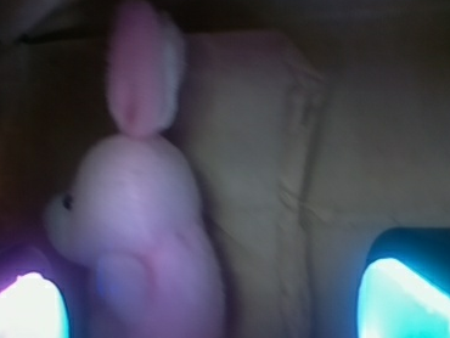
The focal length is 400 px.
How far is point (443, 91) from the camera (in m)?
0.116
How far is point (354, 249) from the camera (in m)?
0.118
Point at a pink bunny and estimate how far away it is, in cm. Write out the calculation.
Position in the image: (130, 226)
Edges: (47, 220), (198, 196)
Span in pixels = √((198 − 47)² + (220 − 196)²) = 153 px
True span ≈ 3.8 cm
Distance from the camera = focal length × true span / span in pixels = 400 × 3.8 / 153 = 9.9 cm
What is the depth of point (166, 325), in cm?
9.0
